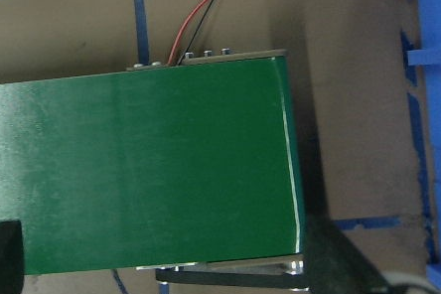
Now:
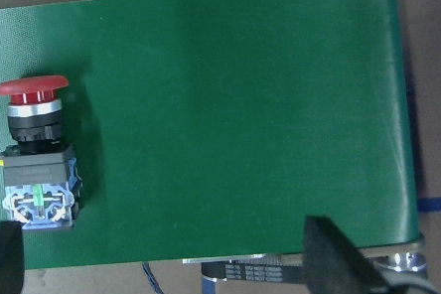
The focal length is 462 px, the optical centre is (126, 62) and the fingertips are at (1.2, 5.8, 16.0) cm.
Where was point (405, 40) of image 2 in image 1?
[306, 103]
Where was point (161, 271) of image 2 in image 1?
[126, 278]
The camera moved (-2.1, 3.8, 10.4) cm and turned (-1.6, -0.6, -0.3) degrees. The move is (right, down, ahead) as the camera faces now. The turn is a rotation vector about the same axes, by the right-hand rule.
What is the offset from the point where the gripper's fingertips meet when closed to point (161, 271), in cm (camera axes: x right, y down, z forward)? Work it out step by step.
Same point in image 1: (126, 278)
Lens distortion: small
Without the rotation = (126, 278) rotated by (1.6, 0.6, 0.3) degrees = (130, 262)
Disparity in x = 130 − 161 = -31 px
Pixels from centre = 130 − 126 = 4 px
Depth = (focal length × move right − pixels from centre × move ahead) ÷ disparity = (462 × (-2.1) − 4 × 10.4) ÷ (-31) = (-970.2 − 41.6) ÷ (-31) = -1011.8 ÷ (-31) = 32.6 cm
Right of the camera = (x − centre x) × depth ÷ focal length = (161 − 126) × 32.6 ÷ 462 = 2.5 cm
Down from the camera = (y − centre y) × depth ÷ focal length = (271 − 62) × 32.6 ÷ 462 = 14.7 cm
Offset = (right, down, depth) − fingertips = (2.5, 14.7, 32.6) − (1.2, 5.8, 16.0) = (1.3, 8.9, 16.6) cm
Between the fingers? no
